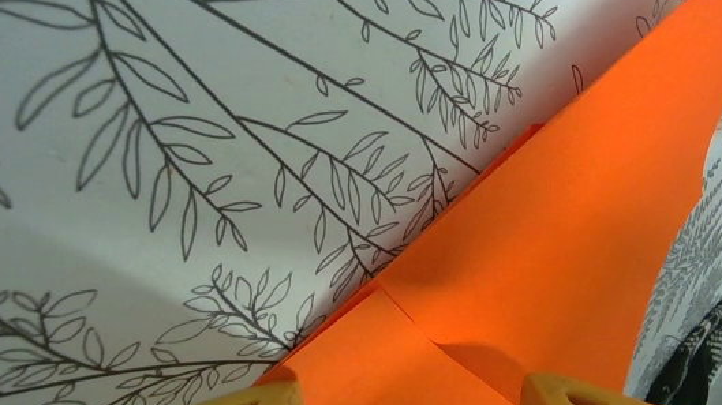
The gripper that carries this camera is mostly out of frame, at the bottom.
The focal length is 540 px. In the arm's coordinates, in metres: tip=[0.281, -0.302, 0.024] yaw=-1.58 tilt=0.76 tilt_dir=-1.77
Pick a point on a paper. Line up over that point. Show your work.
Paper: at (568, 214)
Going straight down, the gripper lands at: (373, 370)
Gap right in the picture ≈ 0.053 m
Gap up in the picture ≈ 0.012 m
Picture right, in the arm's axes = (cos(yaw), sin(yaw)) = (cos(-1.58), sin(-1.58)) = (-0.009, -1.000)
Picture up, in the arm's axes = (-sin(yaw), cos(yaw)) = (1.000, -0.009)
Move = gap right × picture right + gap up × picture up = 0.053 × (-0.009, -1.000) + 0.012 × (1.000, -0.009) = (0.012, -0.053) m
Target = tip + move = (0.281, -0.302) + (0.012, -0.053) = (0.293, -0.355) m
Distance to move = √(0.012² + (-0.053)²) = 0.054 m
Already lined up (within 0.02 m)? 0.054 ≥ 0.02, so no
